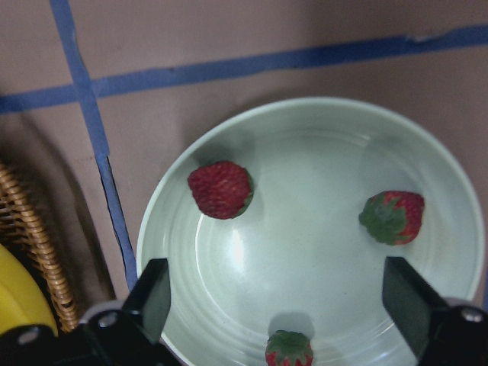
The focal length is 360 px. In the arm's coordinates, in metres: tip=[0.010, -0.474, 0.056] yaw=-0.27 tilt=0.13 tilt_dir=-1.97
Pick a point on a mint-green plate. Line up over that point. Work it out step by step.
Mint-green plate: at (295, 264)
Where the gripper would land: (272, 212)
Gap right in the image ≈ 0.015 m
Gap up in the image ≈ -0.036 m
Image right, in the arm's axes = (cos(yaw), sin(yaw)) = (cos(-0.27), sin(-0.27)) = (0.964, -0.267)
Image up, in the arm's axes = (-sin(yaw), cos(yaw)) = (0.267, 0.964)
Move = gap right × image right + gap up × image up = 0.015 × (0.964, -0.267) + (-0.036) × (0.267, 0.964) = (0.005, -0.039) m
Target = tip + move = (0.010, -0.474) + (0.005, -0.039) = (0.015, -0.513) m
Distance to move = √(0.005² + (-0.039)²) = 0.039 m
Lined up before the move (within 0.02 m)? 0.039 ≥ 0.02, so no
